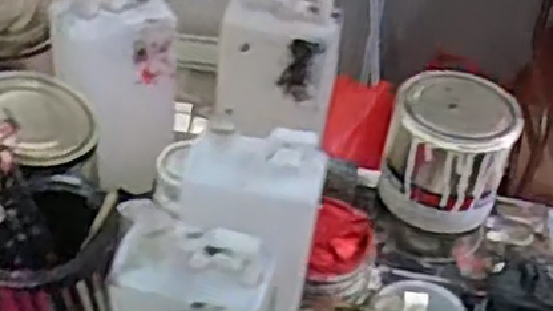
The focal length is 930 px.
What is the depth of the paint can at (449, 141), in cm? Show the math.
Opposite edges: (468, 73), (431, 232)
Actual size ≈ 14.8 cm
Size in pixels = sqrt((468 - 431)^2 + (232 - 73)^2) = 163 px
Distance from the camera = focal length * actual size / size in pixels = 930 * 14.8 / 163 = 84.4 cm
